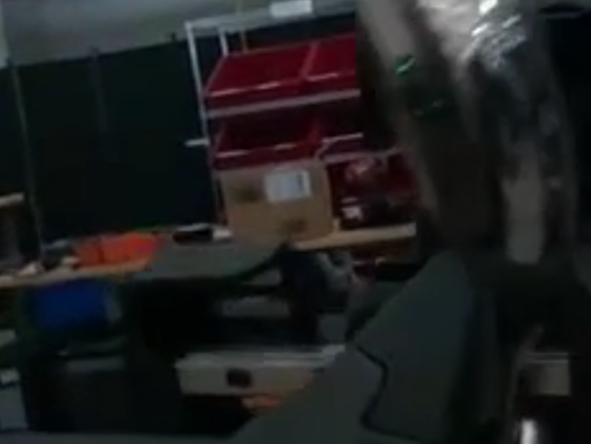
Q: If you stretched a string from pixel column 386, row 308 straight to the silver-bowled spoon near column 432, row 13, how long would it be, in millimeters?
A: roughly 36 mm
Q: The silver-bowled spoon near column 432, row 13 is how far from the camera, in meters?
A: roughly 0.096 m
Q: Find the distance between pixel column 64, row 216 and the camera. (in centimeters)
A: roughly 477.6 cm
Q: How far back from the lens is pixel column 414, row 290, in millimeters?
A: roughly 89 mm
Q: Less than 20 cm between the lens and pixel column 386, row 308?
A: yes
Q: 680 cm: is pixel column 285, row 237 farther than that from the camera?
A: no
